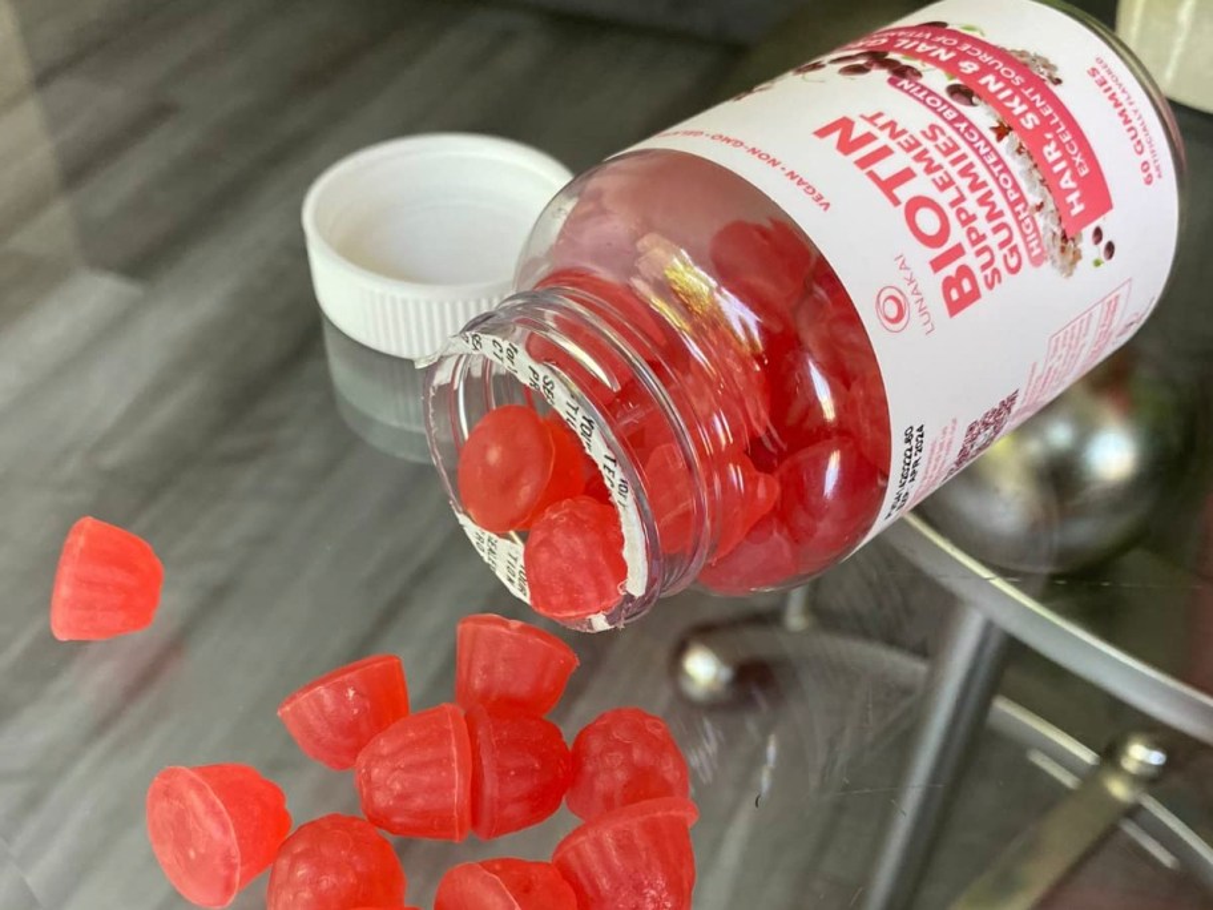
A ruler laid along the bottle opening seen at (559, 459) would read about 4.3 centimeters.
The real-world width of the white bottle cap seen at (423, 234) is close to 4.7 centimeters.
Along the camera's viewing axis, the bottle opening seen at (559, 459) is 26.3 centimeters out.
The distance between the lens and the white bottle cap seen at (423, 234) is 34.3 centimeters.
